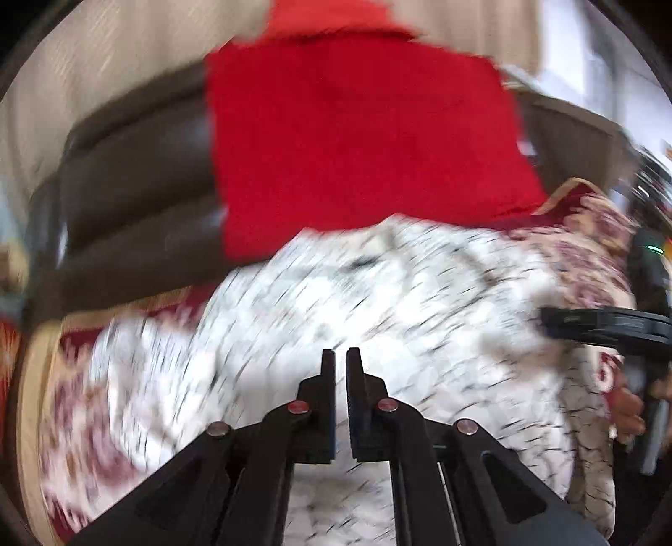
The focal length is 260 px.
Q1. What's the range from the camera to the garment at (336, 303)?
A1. 31.5 centimetres

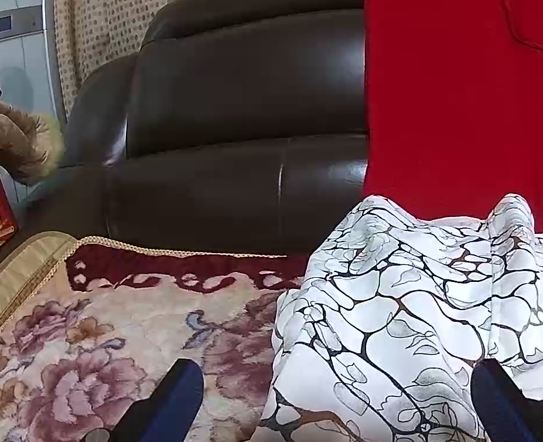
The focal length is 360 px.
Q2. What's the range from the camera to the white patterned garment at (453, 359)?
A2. 16.5 centimetres

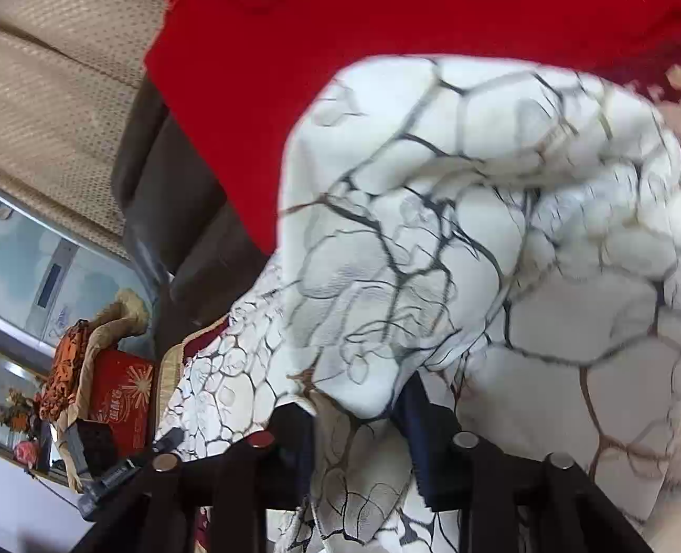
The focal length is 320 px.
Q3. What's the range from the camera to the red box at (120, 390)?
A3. 68.4 centimetres

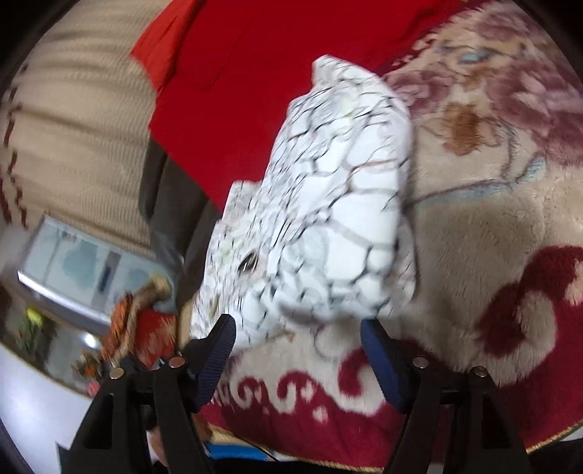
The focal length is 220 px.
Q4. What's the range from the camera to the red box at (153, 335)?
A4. 75.1 centimetres

